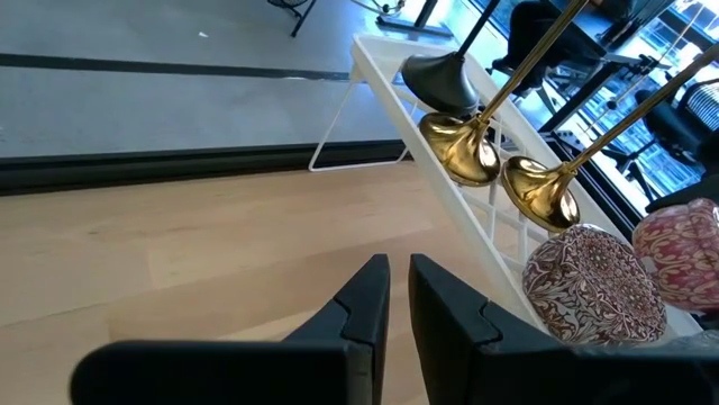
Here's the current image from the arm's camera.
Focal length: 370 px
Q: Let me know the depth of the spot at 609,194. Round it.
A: 24 in
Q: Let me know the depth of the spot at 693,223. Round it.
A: 8 in
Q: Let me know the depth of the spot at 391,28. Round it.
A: 107 in
